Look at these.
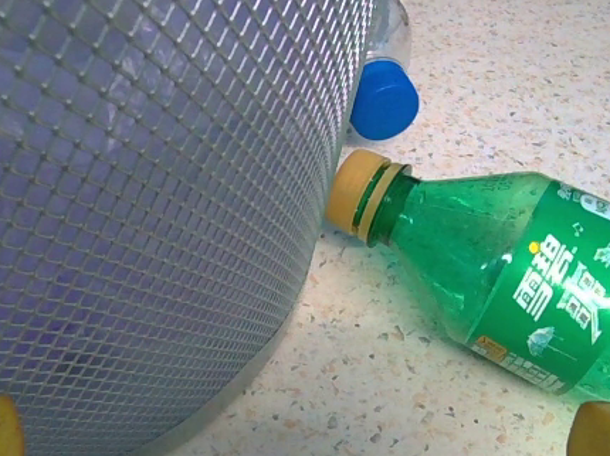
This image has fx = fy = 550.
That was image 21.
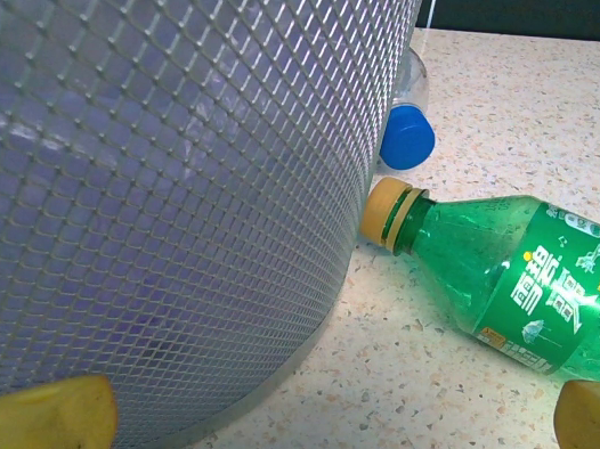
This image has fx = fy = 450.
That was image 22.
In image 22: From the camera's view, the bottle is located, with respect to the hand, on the right.
